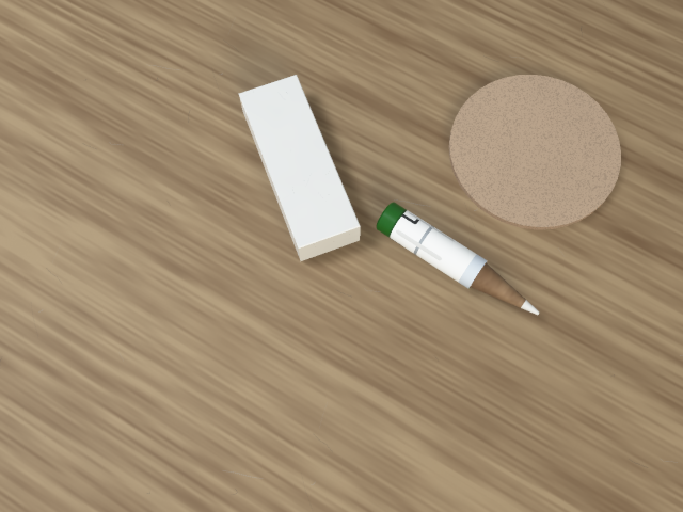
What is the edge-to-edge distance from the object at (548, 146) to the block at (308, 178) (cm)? 6.6
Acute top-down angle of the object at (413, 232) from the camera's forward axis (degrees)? 54
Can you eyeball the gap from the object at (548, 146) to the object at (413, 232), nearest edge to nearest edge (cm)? 2.9
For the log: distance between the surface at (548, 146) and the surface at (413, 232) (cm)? 10.1
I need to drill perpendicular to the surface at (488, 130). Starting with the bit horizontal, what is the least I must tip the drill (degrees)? 90
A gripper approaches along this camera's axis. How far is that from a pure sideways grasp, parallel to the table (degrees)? 70
